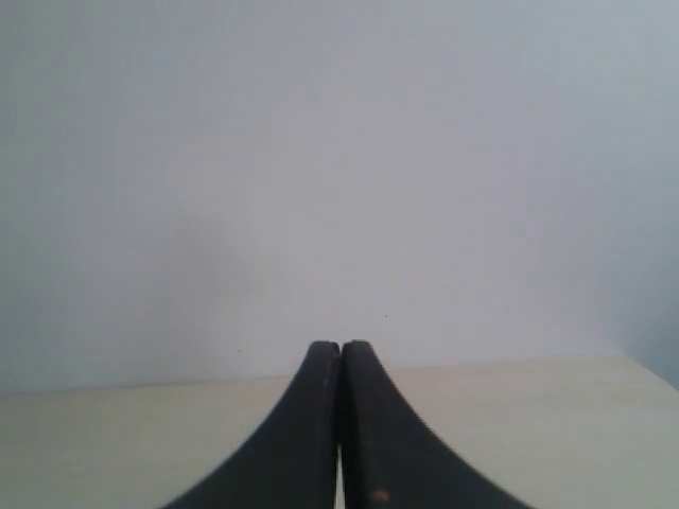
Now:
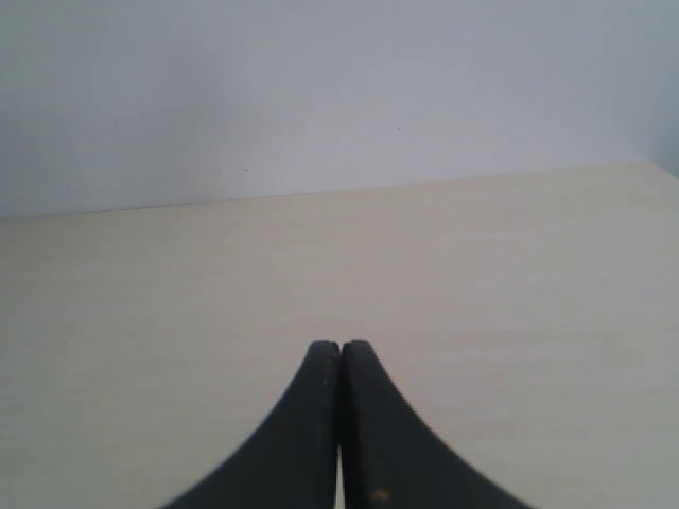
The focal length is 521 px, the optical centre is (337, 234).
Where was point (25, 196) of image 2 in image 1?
[18, 376]
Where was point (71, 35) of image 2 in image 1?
[92, 229]
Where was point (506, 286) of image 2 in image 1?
hidden
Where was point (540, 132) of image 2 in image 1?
[520, 324]
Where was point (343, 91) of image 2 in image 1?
[335, 282]
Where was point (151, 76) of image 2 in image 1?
[159, 266]
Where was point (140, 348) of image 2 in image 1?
out of view
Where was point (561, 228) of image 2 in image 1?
[548, 425]
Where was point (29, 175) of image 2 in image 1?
[25, 355]
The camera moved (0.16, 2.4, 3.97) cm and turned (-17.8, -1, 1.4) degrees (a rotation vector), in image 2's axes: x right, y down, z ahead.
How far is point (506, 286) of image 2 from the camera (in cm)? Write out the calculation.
Match in image 1: hidden, so can't triangulate
Depth by eye ≈ 49.3 cm
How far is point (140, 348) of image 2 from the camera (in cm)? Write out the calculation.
Match in image 1: out of view, so can't triangulate
Depth by eye ≈ 45.9 cm
